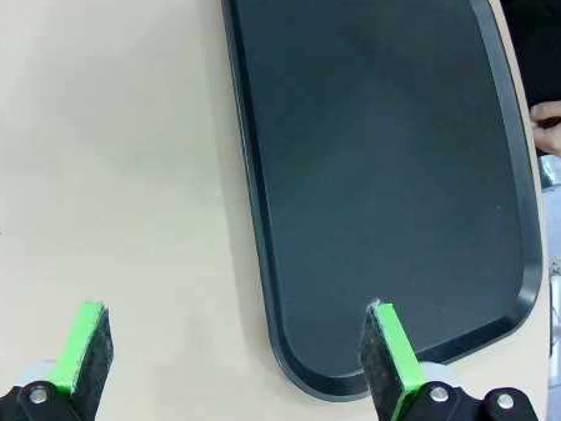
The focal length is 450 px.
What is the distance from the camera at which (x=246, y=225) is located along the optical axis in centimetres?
28.3

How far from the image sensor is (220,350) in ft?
0.887

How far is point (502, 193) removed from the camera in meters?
0.366

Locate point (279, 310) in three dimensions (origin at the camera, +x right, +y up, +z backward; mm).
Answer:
(0, -63, -280)

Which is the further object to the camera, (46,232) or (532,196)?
(532,196)

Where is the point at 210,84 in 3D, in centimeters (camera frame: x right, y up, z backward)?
(-4.4, 8.1, -28.0)

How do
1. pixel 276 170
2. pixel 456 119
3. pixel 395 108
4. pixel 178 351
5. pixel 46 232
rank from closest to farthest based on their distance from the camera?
1. pixel 46 232
2. pixel 178 351
3. pixel 276 170
4. pixel 395 108
5. pixel 456 119

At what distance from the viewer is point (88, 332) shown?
0.111 meters

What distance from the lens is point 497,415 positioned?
8.3 cm

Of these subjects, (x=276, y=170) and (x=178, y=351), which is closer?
(x=178, y=351)

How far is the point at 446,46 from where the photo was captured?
356mm

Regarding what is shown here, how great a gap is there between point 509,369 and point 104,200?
368mm

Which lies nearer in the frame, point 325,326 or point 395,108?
point 325,326

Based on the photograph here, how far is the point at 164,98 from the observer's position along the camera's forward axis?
26.9 centimetres

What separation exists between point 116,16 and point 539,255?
1.314ft

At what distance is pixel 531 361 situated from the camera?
1.228ft

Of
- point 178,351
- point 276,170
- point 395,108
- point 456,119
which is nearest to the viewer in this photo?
point 178,351

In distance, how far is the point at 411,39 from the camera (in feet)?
1.121

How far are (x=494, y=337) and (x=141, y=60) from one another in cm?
34.3

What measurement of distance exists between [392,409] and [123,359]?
0.649 ft

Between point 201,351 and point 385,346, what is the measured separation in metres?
0.182

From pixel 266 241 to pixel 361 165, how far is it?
0.297 ft

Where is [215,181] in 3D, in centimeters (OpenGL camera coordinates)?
(-4.0, 1.8, -27.7)
